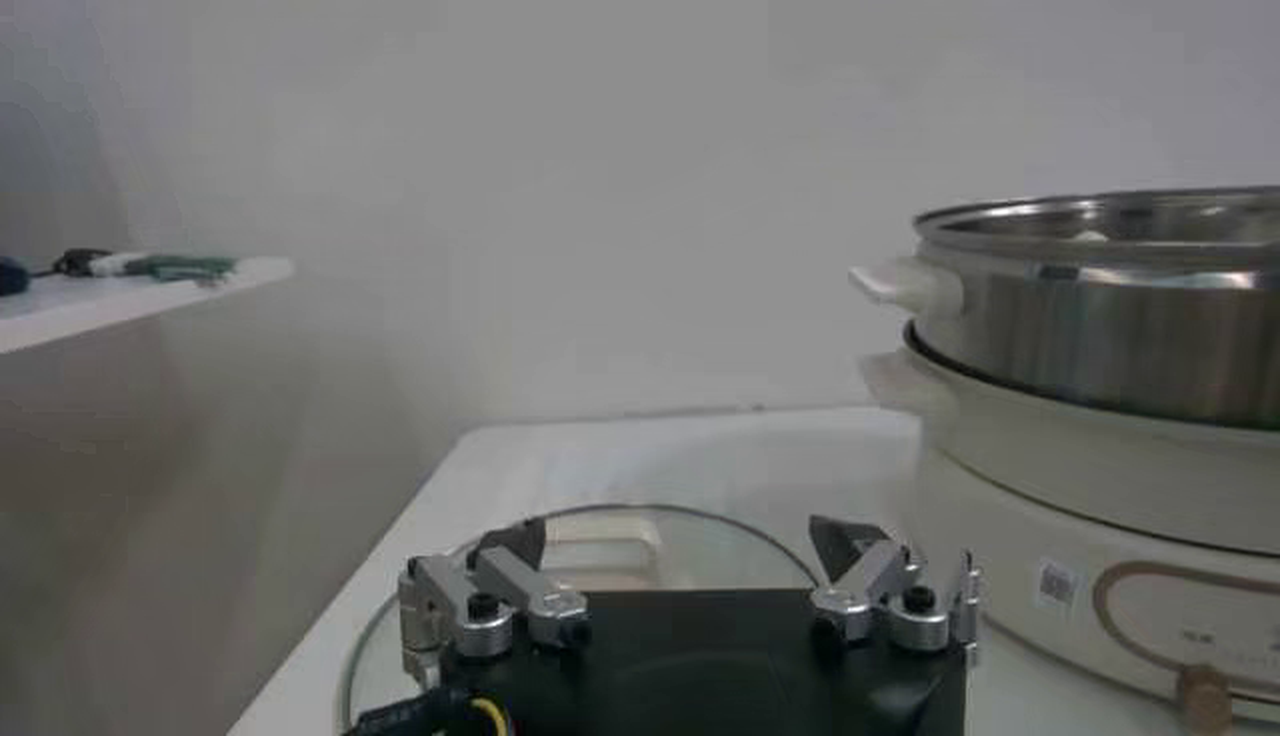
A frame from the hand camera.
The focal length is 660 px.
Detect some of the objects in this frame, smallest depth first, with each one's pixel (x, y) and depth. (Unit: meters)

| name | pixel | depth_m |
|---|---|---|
| stainless steel steamer pot | [1165, 305] | 0.259 |
| white electric cooker | [1133, 551] | 0.291 |
| white wall shelf | [53, 309] | 0.381 |

